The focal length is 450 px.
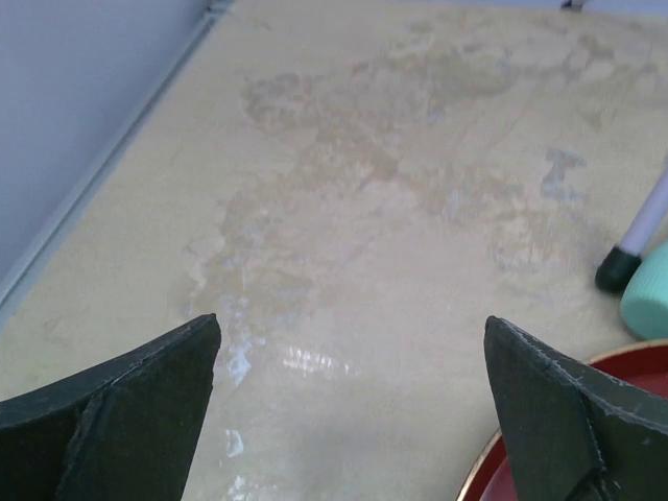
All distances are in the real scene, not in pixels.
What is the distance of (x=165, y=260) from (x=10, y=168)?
0.152 meters

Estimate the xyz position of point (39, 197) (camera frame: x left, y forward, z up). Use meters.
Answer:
(0.236, 0.381, 0.042)

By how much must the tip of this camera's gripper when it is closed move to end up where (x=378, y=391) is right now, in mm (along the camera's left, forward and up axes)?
(-19, 96, -52)

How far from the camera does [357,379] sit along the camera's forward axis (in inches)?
9.79

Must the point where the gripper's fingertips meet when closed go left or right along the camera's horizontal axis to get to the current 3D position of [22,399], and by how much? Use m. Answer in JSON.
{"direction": "left", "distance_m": 0.064}

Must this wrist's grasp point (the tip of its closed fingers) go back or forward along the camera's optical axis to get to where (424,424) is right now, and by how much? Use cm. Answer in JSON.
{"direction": "forward", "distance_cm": 8.3}

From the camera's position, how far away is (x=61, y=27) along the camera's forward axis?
1.263 feet

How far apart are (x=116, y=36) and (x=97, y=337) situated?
0.310 m

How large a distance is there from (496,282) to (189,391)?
0.208 m

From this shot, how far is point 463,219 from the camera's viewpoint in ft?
1.015

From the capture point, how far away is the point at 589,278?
27.2cm

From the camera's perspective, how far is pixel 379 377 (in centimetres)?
24.9

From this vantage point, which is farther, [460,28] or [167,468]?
[460,28]

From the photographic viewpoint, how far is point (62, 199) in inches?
15.64

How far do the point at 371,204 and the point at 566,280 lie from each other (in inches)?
5.58

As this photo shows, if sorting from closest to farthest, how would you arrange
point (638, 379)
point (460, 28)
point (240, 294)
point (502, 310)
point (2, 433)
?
point (2, 433)
point (638, 379)
point (502, 310)
point (240, 294)
point (460, 28)

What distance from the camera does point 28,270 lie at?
13.08 inches

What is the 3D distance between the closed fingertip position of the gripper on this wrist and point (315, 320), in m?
0.128

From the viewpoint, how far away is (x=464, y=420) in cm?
22.9

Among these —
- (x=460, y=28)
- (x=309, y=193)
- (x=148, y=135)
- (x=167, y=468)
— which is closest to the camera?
(x=167, y=468)

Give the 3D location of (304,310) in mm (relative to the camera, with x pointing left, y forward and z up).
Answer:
(18, 278, -37)

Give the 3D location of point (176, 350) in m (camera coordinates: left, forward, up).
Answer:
(0.040, 0.119, -0.026)

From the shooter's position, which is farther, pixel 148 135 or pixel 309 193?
pixel 148 135

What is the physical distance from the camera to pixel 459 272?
28.4cm

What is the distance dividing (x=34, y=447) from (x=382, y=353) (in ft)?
0.663

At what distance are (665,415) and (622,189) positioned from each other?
11.92 inches

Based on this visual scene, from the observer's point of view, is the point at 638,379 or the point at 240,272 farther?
the point at 240,272
